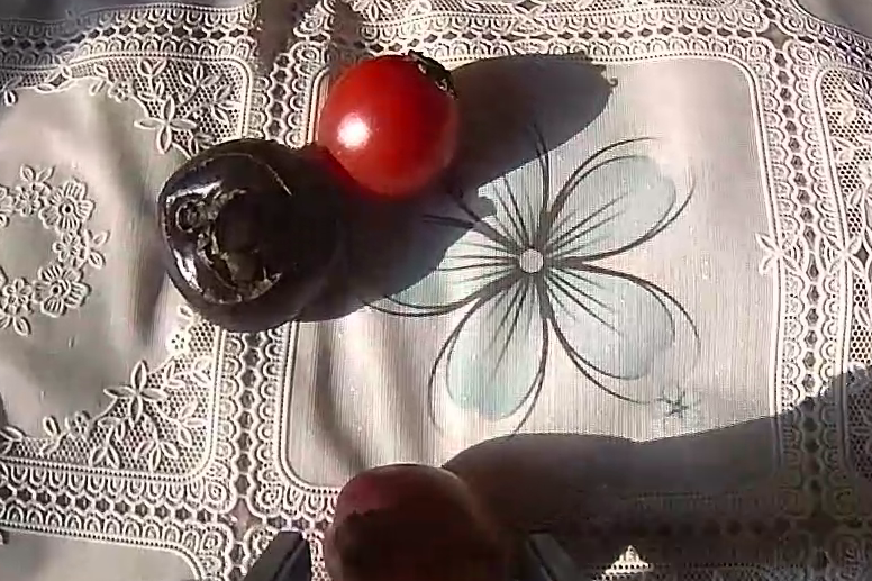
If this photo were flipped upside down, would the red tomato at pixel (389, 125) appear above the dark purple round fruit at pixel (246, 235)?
no
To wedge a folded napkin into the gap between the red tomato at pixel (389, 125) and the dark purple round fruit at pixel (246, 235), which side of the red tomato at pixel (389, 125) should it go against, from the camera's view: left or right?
left
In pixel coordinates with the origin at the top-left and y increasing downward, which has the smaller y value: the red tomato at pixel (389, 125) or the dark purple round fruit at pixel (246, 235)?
the red tomato
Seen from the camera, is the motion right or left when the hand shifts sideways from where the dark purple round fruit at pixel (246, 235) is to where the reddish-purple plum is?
right
